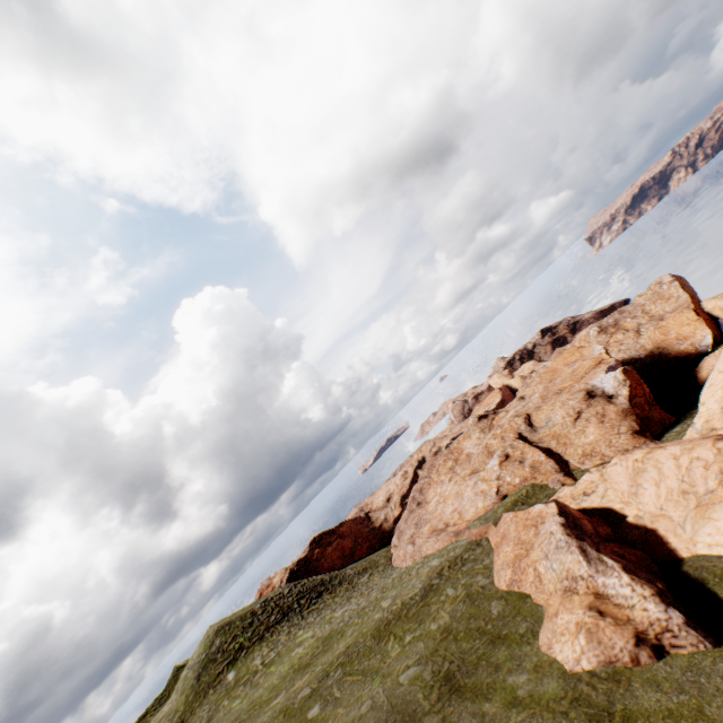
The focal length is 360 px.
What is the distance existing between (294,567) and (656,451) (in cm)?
4983

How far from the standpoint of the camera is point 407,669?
1759 centimetres

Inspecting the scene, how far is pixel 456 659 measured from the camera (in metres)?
16.5

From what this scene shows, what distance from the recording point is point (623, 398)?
3316 cm

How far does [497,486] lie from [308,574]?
32.8m

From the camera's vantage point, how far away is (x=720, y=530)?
48.4 ft

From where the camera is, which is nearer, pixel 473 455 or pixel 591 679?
pixel 591 679

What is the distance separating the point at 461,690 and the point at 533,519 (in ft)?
39.6

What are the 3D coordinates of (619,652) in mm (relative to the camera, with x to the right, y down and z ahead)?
(8691, 9795, 12172)

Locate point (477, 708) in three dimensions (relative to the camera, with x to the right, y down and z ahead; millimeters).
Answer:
(4187, 12560, 13070)

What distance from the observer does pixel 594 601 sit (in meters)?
14.0

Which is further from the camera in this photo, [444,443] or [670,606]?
[444,443]

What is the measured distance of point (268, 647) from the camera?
1393 inches

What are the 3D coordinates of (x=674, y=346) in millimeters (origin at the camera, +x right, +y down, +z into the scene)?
(42709, -2078, 49250)

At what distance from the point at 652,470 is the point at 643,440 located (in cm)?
1219

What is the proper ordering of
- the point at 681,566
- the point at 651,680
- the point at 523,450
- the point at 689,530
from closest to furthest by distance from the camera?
the point at 651,680 → the point at 681,566 → the point at 689,530 → the point at 523,450

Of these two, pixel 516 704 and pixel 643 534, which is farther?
pixel 643 534

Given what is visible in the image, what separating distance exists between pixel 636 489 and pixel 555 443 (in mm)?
18204

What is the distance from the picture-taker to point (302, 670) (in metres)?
25.4

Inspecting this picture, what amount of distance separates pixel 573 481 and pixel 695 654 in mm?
21209

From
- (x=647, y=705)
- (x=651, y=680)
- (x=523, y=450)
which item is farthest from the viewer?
(x=523, y=450)

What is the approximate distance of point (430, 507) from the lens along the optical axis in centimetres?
4659

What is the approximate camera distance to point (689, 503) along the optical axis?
54.9ft
